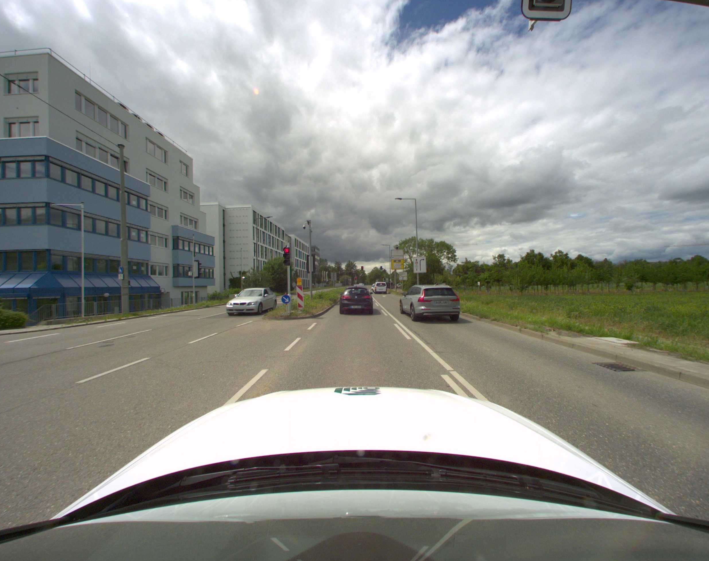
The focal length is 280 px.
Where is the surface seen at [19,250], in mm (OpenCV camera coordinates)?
(-26342, -2336, 21725)

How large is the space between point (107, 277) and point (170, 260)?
34.2ft

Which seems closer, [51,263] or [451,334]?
[451,334]

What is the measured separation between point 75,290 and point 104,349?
22.3m

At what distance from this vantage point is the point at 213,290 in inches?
2251

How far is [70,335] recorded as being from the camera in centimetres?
986

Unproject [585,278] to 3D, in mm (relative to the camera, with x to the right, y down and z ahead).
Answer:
(29718, -282, 35850)

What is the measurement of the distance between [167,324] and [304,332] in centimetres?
714

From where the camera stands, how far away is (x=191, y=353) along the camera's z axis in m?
6.53

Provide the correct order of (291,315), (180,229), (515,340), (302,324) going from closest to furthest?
(515,340) < (302,324) < (291,315) < (180,229)

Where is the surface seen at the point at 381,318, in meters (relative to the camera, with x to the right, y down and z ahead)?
(1.18, 1.65, 12.09)

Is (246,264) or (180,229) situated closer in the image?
(180,229)

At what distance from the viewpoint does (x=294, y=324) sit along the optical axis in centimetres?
1047

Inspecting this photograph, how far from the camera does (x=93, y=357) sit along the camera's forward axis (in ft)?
21.0

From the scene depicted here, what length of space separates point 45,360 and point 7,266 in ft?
85.7

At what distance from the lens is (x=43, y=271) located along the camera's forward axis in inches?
859

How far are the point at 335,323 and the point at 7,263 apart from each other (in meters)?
29.4

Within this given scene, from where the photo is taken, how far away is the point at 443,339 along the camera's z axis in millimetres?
7607

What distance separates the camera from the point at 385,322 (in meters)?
10.9

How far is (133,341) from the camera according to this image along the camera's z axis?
8.15 m

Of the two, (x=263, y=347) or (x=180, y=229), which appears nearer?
(x=263, y=347)

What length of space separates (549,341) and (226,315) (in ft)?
45.6

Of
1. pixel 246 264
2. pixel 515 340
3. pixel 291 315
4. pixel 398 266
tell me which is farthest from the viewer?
pixel 246 264
